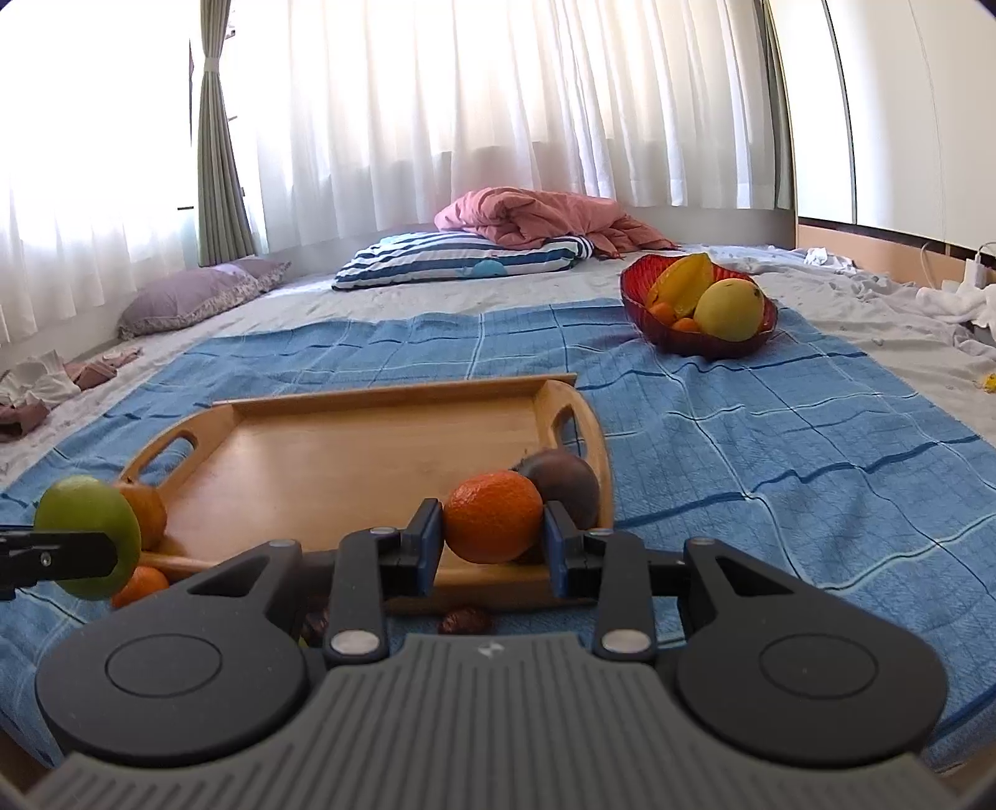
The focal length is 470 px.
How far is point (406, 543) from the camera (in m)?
0.102
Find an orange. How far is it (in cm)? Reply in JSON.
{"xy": [492, 516], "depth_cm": 13.1}
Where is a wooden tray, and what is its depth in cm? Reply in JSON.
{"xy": [305, 468], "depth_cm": 33.9}
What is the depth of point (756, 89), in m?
1.353
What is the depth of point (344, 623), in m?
0.061
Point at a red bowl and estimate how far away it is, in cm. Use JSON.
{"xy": [641, 274], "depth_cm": 62.6}
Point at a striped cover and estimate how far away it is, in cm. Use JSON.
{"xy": [444, 254], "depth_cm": 120.6}
